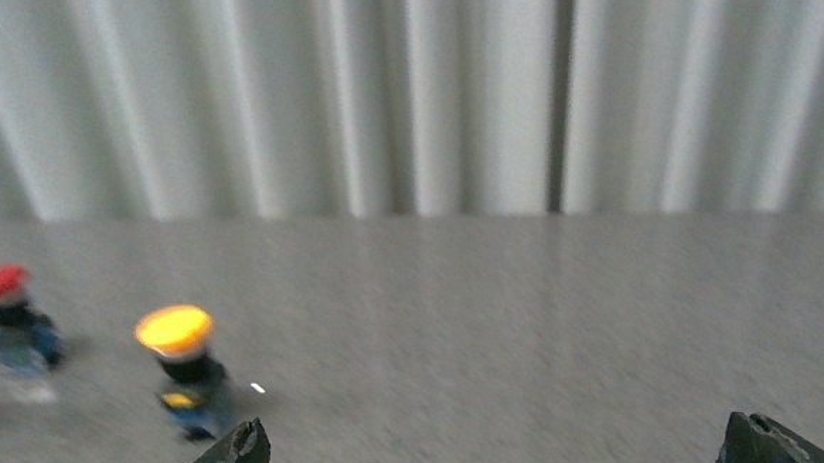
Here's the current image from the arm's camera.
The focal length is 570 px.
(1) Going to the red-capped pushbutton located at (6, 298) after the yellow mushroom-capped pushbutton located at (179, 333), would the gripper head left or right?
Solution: left
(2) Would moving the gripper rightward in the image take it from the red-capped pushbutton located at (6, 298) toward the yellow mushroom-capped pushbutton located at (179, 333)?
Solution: yes
